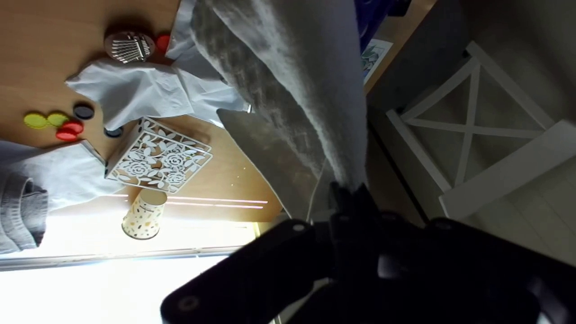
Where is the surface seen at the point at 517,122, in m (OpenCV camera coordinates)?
(0.710, -0.129, 1.031)

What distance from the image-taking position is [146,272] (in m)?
0.895

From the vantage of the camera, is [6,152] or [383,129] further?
[383,129]

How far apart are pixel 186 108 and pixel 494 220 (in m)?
1.065

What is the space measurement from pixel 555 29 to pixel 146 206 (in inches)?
50.83

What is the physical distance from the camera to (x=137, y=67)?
0.515 m

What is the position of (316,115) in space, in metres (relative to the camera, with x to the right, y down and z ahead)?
(0.012, -0.022, 0.149)

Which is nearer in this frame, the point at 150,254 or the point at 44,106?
the point at 44,106

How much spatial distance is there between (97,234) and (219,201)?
314 mm

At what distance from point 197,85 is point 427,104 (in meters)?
0.923

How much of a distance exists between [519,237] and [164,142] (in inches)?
43.27

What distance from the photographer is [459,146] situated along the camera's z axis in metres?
1.133

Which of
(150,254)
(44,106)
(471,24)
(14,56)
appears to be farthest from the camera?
(471,24)

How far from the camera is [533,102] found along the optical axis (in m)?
0.976

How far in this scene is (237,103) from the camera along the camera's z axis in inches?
24.67

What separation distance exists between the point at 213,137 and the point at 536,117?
0.928m

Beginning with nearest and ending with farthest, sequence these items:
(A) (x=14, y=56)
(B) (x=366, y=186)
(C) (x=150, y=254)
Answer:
1. (B) (x=366, y=186)
2. (A) (x=14, y=56)
3. (C) (x=150, y=254)

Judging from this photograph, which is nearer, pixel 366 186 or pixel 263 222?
pixel 366 186

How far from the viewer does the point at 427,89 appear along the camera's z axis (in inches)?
46.75

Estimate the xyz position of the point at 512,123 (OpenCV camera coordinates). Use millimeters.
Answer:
(703, -128, 1042)

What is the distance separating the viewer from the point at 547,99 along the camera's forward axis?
104.1 cm

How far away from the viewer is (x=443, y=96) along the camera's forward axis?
116.3 cm

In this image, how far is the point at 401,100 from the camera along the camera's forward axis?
1201 millimetres
